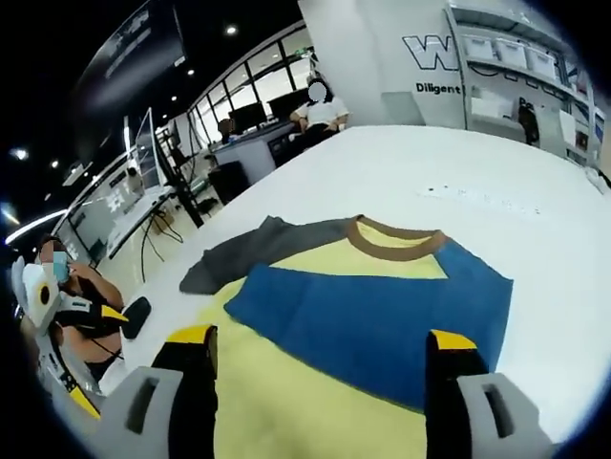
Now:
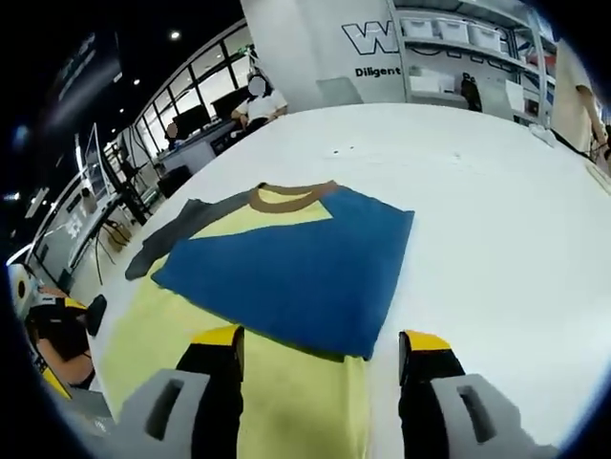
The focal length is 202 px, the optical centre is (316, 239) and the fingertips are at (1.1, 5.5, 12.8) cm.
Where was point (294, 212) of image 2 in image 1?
[403, 263]
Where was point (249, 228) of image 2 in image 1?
[351, 271]
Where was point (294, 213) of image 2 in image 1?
[404, 264]
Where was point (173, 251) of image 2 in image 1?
[250, 278]
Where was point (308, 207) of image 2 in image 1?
[420, 259]
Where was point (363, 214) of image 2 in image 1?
[474, 278]
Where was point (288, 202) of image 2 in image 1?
[396, 248]
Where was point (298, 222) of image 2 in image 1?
[409, 276]
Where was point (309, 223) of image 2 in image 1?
[423, 280]
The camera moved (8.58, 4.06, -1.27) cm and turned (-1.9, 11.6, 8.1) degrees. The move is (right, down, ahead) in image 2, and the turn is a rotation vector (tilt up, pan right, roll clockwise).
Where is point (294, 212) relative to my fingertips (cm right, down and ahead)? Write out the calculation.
In image 1: (403, 263)
Lens distortion: too large to triangulate
Estimated depth ≈ 24.1 cm
Right of the camera = (x - centre x) · depth / focal length = (294 - 316) · 24.1 / 202 = -2.6 cm
Down from the camera = (y - centre y) · depth / focal length = (212 - 239) · 24.1 / 202 = -3.2 cm
From the fingertips = (right, down, depth) - fingertips = (-2.6, -3.2, 24.1) - (1.1, 5.5, 12.8) = (-3.7, -8.7, 11.3) cm
Would the fingertips close on that exact spot? no
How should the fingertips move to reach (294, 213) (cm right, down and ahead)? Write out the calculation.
In image 1: (404, 264)
Lens distortion: too large to triangulate
Estimated depth ≈ 23.9 cm
Right of the camera = (x - centre x) · depth / focal length = (294 - 316) · 23.9 / 202 = -2.6 cm
Down from the camera = (y - centre y) · depth / focal length = (213 - 239) · 23.9 / 202 = -3.1 cm
From the fingertips = (right, down, depth) - fingertips = (-2.6, -3.1, 23.9) - (1.1, 5.5, 12.8) = (-3.7, -8.6, 11.1) cm
Would the fingertips close on that exact spot? no
